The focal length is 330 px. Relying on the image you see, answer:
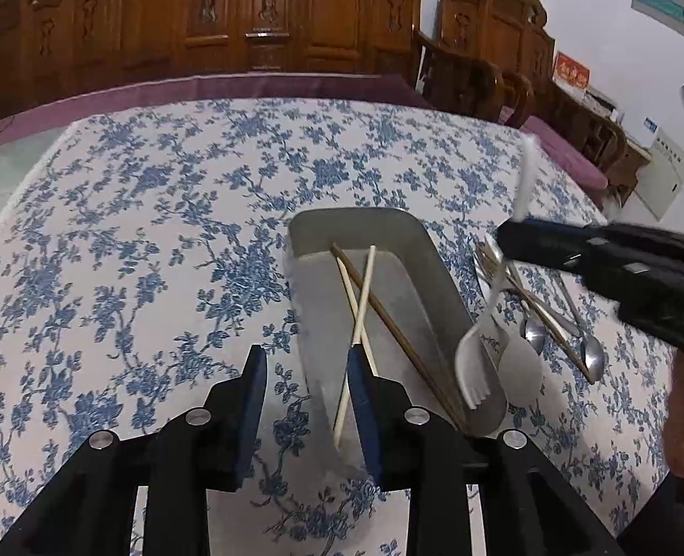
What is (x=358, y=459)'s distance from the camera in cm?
20.3

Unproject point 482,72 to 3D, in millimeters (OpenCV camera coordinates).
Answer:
(409, -566, 731)

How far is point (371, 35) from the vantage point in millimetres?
1012

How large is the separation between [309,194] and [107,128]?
405 millimetres

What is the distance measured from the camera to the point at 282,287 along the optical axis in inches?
11.23

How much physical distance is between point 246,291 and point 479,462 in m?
0.240

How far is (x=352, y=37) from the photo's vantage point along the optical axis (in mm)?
1006

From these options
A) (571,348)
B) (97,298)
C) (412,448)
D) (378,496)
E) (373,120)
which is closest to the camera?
(412,448)

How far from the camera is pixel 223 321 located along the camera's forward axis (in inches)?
9.92

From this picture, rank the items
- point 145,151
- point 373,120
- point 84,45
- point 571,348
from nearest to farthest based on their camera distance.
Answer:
1. point 571,348
2. point 145,151
3. point 373,120
4. point 84,45

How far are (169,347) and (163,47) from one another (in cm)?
118.7

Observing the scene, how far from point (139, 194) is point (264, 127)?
0.235m

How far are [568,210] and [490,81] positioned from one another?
1.484 feet

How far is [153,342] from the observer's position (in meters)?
0.227

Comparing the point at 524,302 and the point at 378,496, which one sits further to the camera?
the point at 524,302

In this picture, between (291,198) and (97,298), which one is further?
(291,198)

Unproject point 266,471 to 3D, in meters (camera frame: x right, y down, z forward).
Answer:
(-0.047, 0.129, 0.188)

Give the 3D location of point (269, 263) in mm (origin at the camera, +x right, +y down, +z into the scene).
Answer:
(-67, -14, 300)

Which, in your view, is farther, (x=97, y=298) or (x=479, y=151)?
(x=479, y=151)

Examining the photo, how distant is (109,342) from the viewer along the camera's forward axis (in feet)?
0.710

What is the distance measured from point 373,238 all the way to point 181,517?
0.292 metres

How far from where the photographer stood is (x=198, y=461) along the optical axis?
2.63 inches

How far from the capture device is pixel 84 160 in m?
0.363
